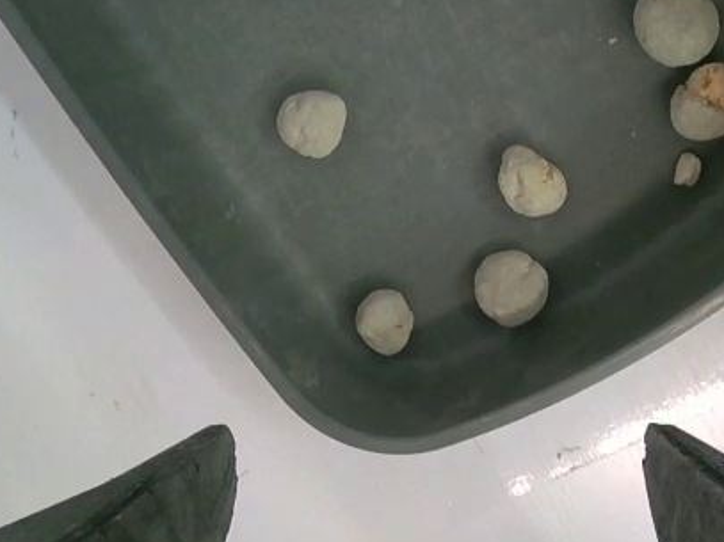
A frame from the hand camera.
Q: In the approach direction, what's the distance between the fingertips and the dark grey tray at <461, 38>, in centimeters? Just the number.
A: 22.1
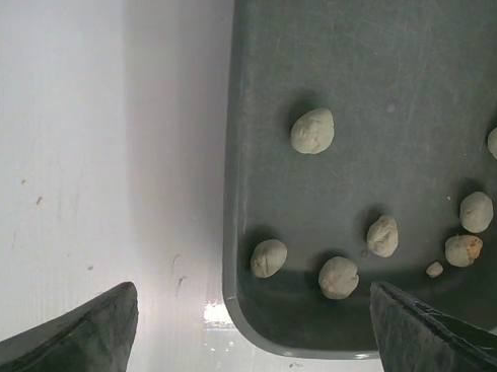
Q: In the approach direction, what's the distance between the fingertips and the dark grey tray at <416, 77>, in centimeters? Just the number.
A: 19.9
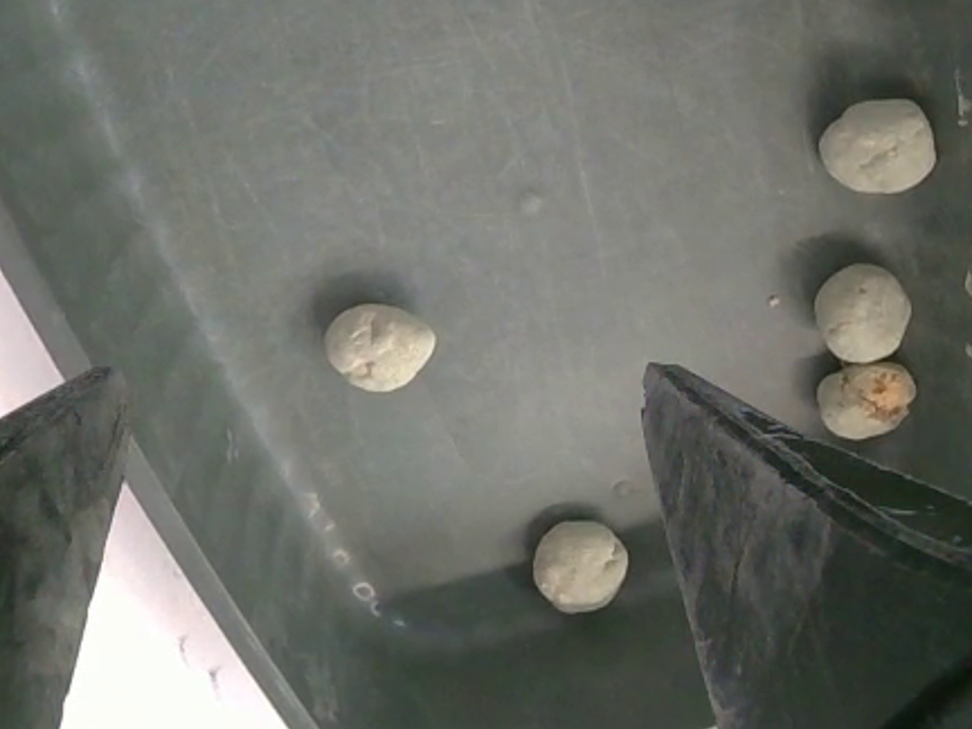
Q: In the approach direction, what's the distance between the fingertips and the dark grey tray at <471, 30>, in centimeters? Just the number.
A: 13.6
